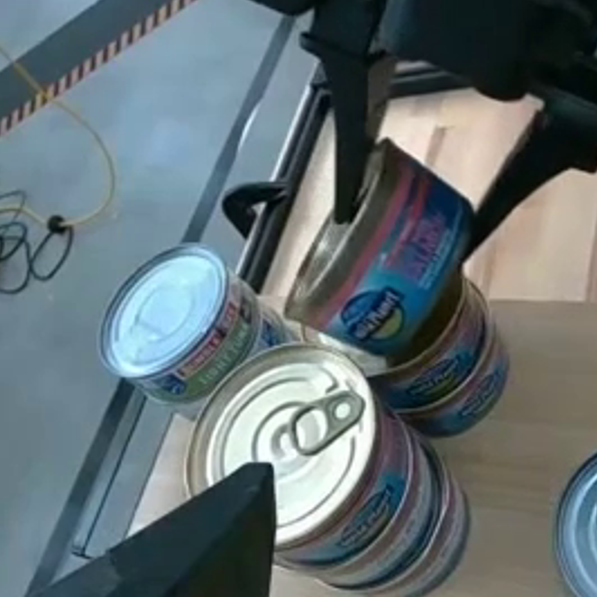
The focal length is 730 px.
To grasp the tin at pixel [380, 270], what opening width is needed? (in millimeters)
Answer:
The estimated width of the tin at pixel [380, 270] is 55 millimeters.
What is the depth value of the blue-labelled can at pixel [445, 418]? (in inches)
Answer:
The z-distance from the camera to the blue-labelled can at pixel [445, 418] is 14.6 inches.
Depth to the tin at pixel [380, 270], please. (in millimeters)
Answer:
In camera coordinates, the tin at pixel [380, 270] has a depth of 284 millimeters.
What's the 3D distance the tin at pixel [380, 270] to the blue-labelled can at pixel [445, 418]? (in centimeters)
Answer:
The tin at pixel [380, 270] and the blue-labelled can at pixel [445, 418] are 11.4 centimeters apart.
